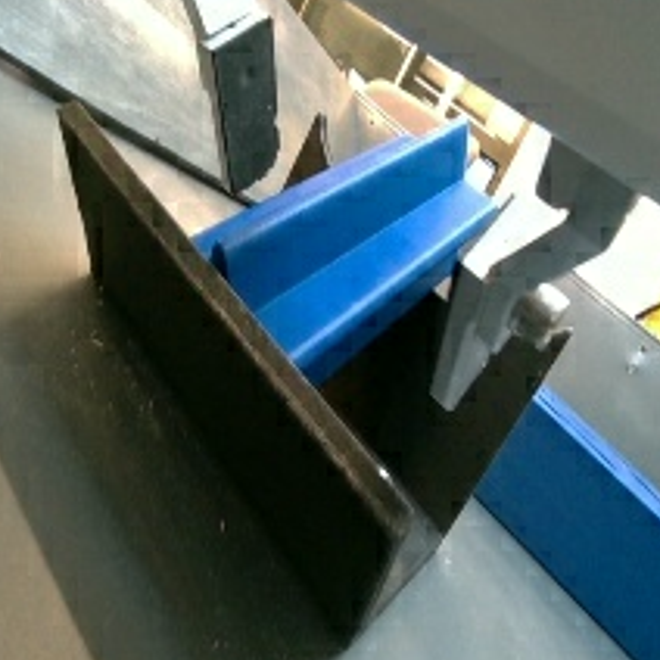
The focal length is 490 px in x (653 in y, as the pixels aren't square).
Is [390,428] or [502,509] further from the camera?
[502,509]

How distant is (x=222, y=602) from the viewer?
0.10 meters

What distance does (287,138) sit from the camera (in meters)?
0.51

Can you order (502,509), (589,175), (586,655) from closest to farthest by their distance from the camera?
(589,175) < (586,655) < (502,509)

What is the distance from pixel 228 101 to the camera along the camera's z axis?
0.484 feet

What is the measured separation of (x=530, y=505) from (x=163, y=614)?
0.21m

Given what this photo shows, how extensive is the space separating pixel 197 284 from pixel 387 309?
0.185 ft

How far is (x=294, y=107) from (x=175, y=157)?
0.683 feet

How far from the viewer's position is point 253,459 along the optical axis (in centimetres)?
11.0

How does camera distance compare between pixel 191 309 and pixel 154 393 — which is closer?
pixel 191 309

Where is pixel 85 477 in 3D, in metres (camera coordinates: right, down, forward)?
(-0.049, 0.022, 0.095)

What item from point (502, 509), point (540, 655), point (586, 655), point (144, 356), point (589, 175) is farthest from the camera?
point (502, 509)

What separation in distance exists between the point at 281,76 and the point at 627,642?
0.46m

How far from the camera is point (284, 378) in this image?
0.09 metres

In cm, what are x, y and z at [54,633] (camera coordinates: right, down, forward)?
(-4.1, 3.4, 7.0)

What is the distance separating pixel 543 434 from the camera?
0.25 metres

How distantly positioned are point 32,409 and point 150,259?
35 millimetres

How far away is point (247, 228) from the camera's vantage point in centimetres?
11.5

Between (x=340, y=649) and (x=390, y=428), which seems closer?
(x=340, y=649)

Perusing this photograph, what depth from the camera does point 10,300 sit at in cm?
12.0

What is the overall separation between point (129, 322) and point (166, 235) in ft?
0.15

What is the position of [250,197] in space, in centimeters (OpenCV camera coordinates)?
(-7.0, -8.7, 42.7)

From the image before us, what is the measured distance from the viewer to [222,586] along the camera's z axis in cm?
9.8
